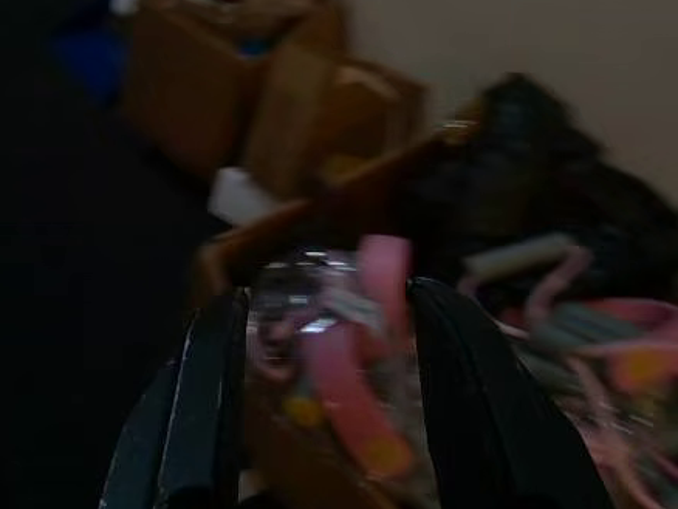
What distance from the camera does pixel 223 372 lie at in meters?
0.09

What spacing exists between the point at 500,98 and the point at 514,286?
0.709 ft

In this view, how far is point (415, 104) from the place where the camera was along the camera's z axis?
942mm

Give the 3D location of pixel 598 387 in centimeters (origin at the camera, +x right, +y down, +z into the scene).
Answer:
(20.4, 10.5, 52.8)

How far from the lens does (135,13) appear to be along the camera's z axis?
3.203ft

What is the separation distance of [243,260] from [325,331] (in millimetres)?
164

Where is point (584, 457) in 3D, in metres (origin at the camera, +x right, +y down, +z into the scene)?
(0.028, 0.024, 0.078)

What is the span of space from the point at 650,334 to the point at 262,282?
12.77 inches

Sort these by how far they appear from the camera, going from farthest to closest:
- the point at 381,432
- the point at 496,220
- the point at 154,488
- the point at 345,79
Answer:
the point at 345,79 > the point at 496,220 > the point at 381,432 > the point at 154,488

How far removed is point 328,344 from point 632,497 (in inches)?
10.20

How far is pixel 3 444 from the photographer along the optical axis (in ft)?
2.61

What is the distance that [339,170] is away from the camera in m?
0.92

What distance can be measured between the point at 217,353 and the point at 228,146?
0.91 m

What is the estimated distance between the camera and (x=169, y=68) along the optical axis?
38.23 inches

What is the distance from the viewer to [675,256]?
66.5cm

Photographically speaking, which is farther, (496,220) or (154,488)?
(496,220)

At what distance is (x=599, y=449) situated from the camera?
0.52 metres

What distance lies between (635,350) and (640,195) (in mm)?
239

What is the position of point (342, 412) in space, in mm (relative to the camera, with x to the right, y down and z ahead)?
(2, 123, 500)

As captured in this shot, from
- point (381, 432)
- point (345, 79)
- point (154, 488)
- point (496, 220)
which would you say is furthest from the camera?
point (345, 79)

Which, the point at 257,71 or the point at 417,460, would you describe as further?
the point at 257,71

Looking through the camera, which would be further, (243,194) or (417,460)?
(243,194)

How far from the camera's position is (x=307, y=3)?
938mm
